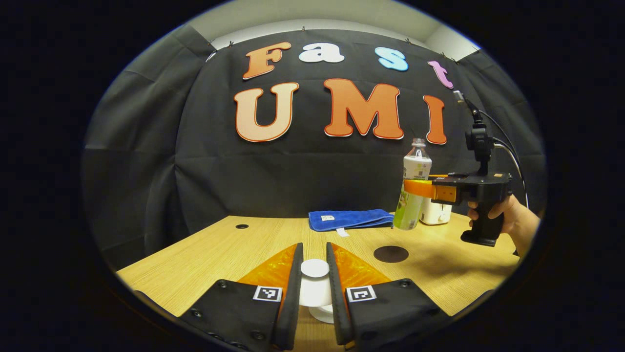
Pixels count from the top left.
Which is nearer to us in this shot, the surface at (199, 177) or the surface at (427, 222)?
surface at (427, 222)

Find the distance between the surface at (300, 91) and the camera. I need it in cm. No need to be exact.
59

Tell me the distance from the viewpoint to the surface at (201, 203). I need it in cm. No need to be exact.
63

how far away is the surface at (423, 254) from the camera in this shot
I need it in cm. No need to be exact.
29

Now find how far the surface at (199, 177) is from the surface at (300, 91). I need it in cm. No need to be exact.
65

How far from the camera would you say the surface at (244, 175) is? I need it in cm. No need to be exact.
65

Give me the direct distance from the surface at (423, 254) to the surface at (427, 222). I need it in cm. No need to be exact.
24

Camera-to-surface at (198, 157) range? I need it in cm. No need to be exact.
59

